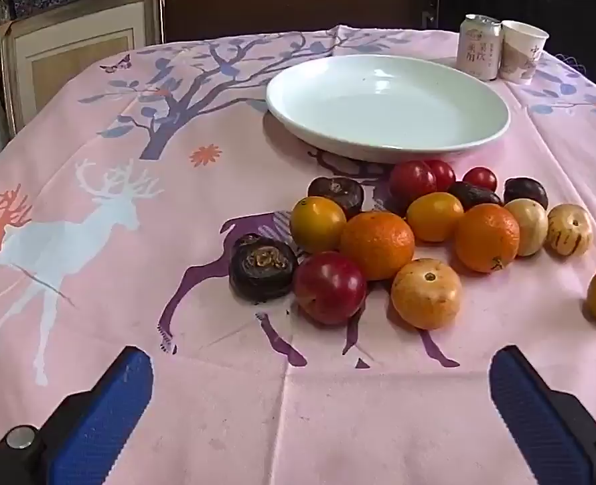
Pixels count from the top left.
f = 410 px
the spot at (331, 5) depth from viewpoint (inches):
44.5
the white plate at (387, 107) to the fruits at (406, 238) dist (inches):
9.7
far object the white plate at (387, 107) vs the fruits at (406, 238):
white plate
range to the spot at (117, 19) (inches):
42.6
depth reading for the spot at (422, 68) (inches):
18.9
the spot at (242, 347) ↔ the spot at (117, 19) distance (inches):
50.0
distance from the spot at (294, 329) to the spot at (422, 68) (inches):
15.7
